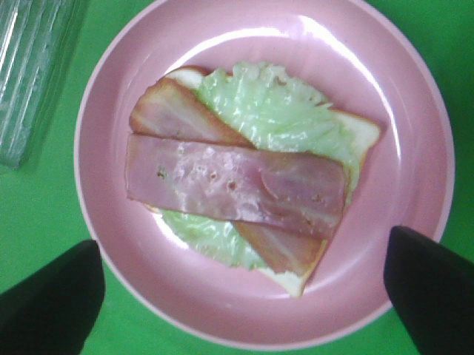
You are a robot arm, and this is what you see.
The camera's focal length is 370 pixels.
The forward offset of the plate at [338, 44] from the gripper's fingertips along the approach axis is 11.6 centimeters.
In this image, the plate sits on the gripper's right.
